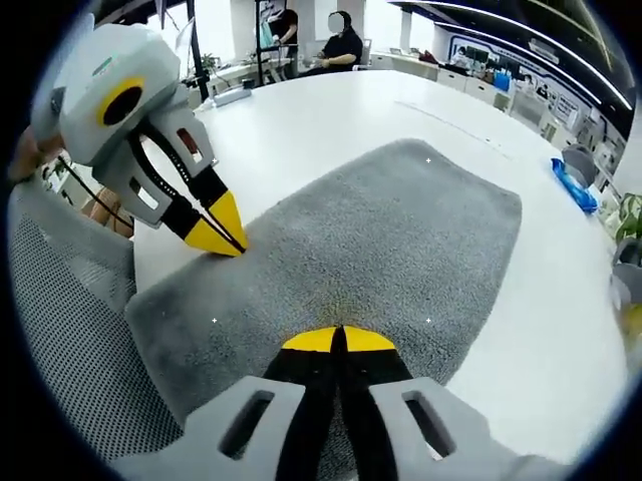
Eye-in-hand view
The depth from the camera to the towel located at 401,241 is 6.3 inches.
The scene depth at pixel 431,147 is 10.5 inches.
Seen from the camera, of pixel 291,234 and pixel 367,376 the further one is pixel 291,234.
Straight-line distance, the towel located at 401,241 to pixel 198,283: 6.5 inches.
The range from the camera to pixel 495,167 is 9.9 inches.
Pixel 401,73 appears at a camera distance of 31.9 inches.
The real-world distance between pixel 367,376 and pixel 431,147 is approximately 11.8 inches.
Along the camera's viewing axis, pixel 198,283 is 5.5 inches out.
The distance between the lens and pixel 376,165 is 9.0 inches.
